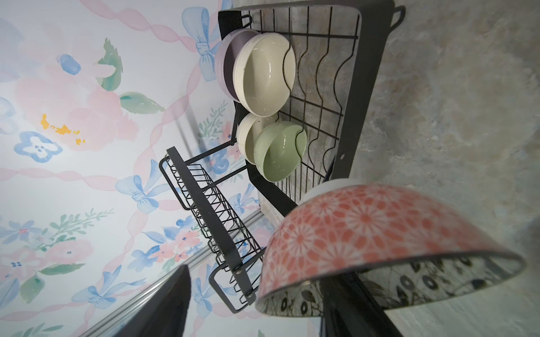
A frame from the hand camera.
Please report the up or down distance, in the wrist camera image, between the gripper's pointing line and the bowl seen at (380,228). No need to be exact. 41 millimetres up in the tool frame.
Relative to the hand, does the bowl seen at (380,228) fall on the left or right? My answer: right.
